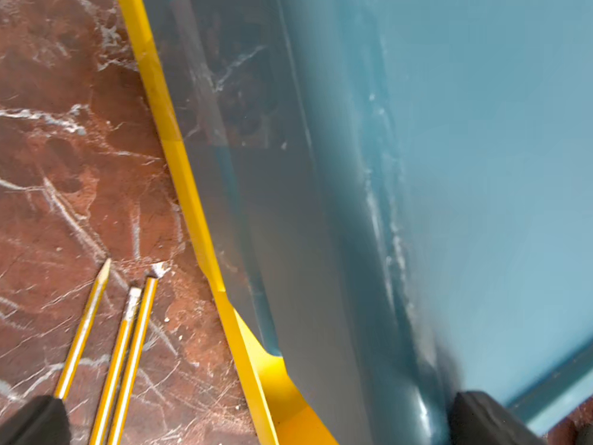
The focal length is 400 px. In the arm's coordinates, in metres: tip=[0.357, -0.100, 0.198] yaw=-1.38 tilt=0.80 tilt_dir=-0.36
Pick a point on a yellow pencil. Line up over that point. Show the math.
Yellow pencil: at (135, 290)
Where the gripper would land: (117, 324)
Gap right in the image ≈ 0.009 m
Gap up in the image ≈ 0.021 m
Image right, in the arm's axes = (cos(yaw), sin(yaw)) = (cos(-1.38), sin(-1.38)) = (0.190, -0.982)
Image up, in the arm's axes = (-sin(yaw), cos(yaw)) = (0.982, 0.190)
Move = gap right × image right + gap up × image up = 0.009 × (0.190, -0.982) + 0.021 × (0.982, 0.190) = (0.022, -0.005) m
New position = tip + move = (0.357, -0.100) + (0.022, -0.005) = (0.379, -0.105) m
Length of the move = √(0.022² + (-0.005)²) = 0.023 m
Lined up before the move (within 0.02 m)? 0.023 ≥ 0.02, so no
